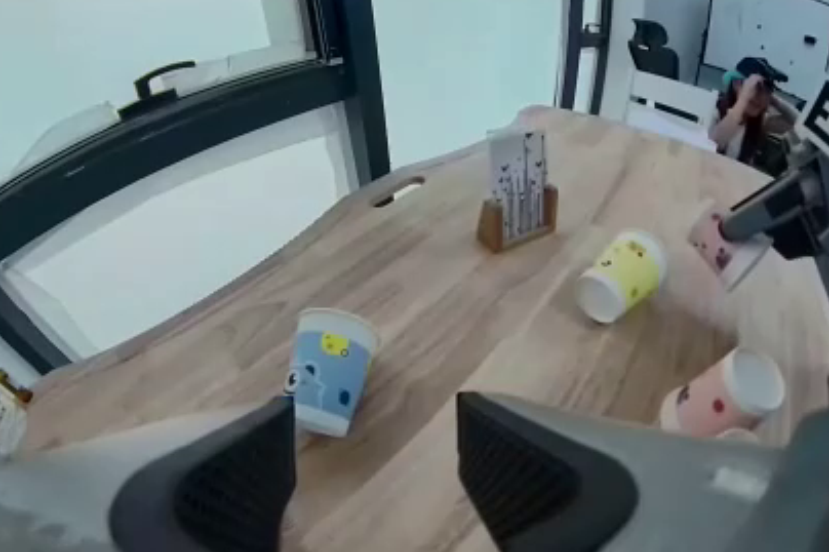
**The blue cup at (329, 370) — how wide is it in reality? Answer in a sentence.**
That'd be about 5.9 cm.

